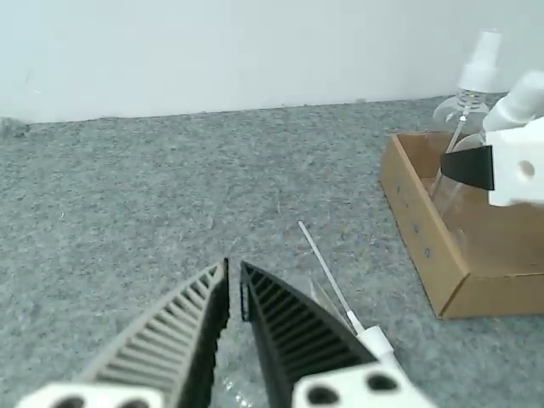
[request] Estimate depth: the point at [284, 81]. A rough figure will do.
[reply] Depth: 0.46 meters.
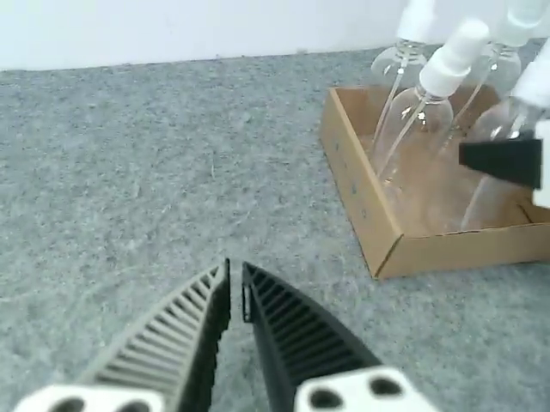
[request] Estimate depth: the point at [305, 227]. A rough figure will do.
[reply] Depth: 0.29 meters.
